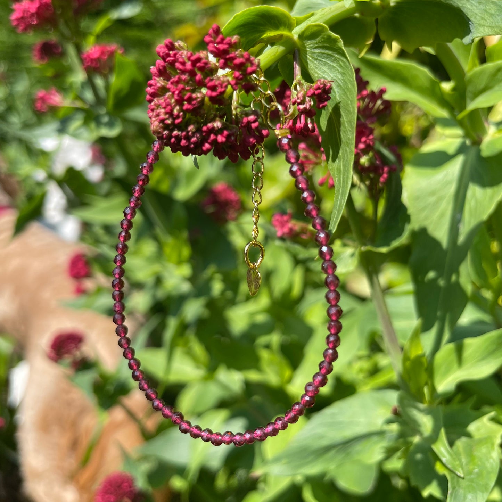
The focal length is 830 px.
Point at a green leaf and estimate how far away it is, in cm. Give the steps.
Position in the image: (336, 110)
Edges: (322, 24), (334, 229)
Span in the image = √((334 − 322)² + (229 − 24)²) = 205 px
True span ≈ 4.5 cm
Distance from the camera = focal length × true span / span in the image = 830 × 4.5 / 205 = 18.2 cm
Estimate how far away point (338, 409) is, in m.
0.261
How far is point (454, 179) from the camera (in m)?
0.244
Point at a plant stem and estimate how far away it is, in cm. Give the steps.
Position in the image: (375, 291)
Edges: (348, 197), (399, 379)
Span in the image = √((399 − 348)² + (379 − 197)²) = 189 px
True span ≈ 5.4 cm
Distance from the camera = focal length × true span / span in the image = 830 × 5.4 / 189 = 23.7 cm
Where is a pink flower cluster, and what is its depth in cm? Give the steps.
Position in the image: (204, 99)
Edges: (180, 41), (232, 161)
Span in the image = √((232 − 180)² + (161 − 41)²) = 131 px
True span ≈ 2.7 cm
Distance from the camera = focal length × true span / span in the image = 830 × 2.7 / 131 = 17.1 cm
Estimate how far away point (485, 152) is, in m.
0.235
